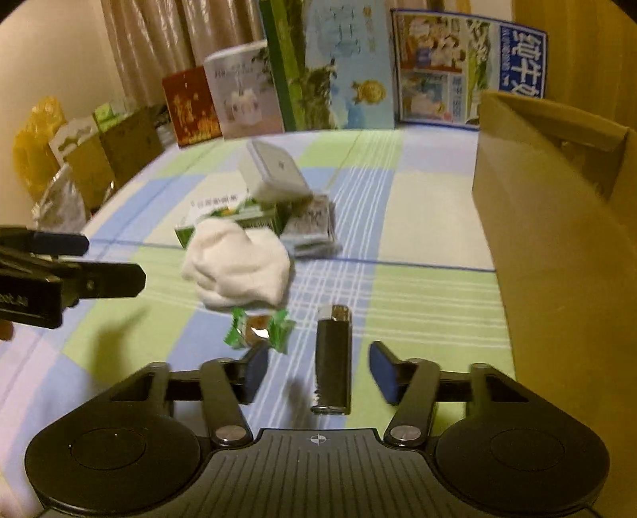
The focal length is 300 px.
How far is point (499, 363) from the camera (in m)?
0.170
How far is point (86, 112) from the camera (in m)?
1.165
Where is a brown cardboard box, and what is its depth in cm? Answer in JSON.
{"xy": [556, 180], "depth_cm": 10.8}
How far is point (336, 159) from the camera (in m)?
0.401
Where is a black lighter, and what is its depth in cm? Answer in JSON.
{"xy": [333, 396], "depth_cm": 16.4}
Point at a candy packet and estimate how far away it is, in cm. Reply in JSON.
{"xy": [249, 330], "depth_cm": 20.4}
